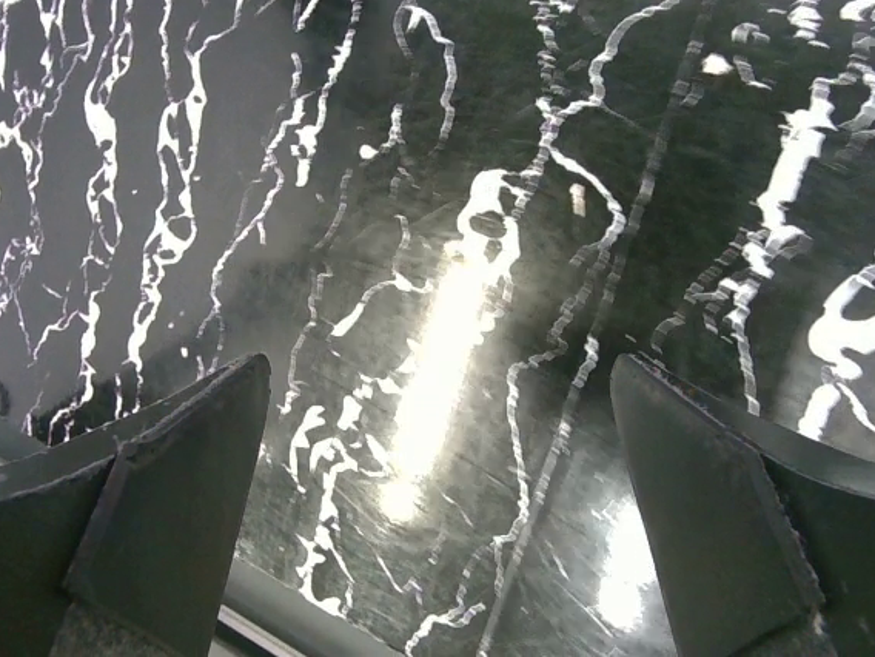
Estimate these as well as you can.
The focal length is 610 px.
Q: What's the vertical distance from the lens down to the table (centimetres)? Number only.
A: 22.7
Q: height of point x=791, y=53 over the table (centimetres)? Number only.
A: 0.0
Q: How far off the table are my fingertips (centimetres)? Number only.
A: 8.8
